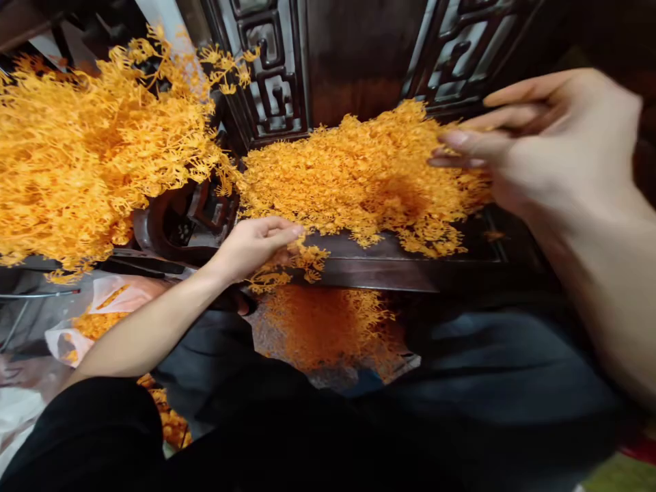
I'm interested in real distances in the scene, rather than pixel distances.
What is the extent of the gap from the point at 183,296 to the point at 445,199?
1.646 feet

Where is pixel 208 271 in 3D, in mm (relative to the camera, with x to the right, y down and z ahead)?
(-126, 38, 205)

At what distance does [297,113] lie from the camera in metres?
0.503

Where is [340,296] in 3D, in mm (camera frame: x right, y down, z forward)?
(24, 165, 569)

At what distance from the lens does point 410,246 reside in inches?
18.72

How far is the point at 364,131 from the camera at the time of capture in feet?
1.585

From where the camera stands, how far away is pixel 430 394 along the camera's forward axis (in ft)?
1.130

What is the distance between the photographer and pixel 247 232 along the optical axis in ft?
0.743

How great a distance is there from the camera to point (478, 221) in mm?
519

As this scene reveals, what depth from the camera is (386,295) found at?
0.639 m

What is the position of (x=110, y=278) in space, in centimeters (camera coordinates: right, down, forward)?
(-63.7, 13.2, 47.2)

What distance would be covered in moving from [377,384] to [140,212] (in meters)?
0.725

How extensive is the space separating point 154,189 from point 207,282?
17.5cm

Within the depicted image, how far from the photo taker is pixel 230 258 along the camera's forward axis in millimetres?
211

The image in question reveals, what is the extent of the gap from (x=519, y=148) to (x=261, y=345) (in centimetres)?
77.8

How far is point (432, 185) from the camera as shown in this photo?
468mm

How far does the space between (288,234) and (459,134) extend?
0.193 meters
